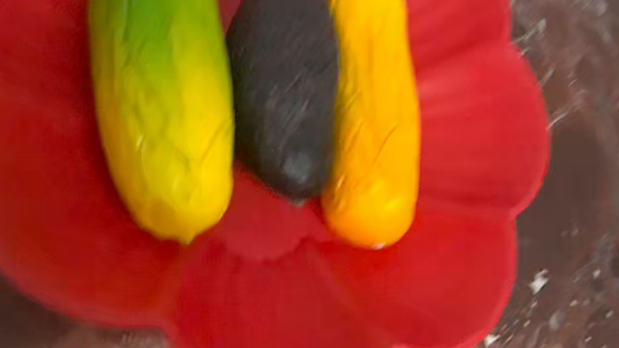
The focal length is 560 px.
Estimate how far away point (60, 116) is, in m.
0.199
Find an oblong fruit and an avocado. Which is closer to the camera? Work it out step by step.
Oblong fruit: pixel (158, 43), depth ≈ 19.3 cm
Avocado: pixel (279, 35), depth ≈ 21.7 cm
Depths: 19.3 < 21.7
Closer to the camera: oblong fruit
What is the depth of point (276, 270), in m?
0.246
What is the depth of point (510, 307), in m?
0.313
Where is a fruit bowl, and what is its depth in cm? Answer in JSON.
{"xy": [285, 311], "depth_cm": 22.9}
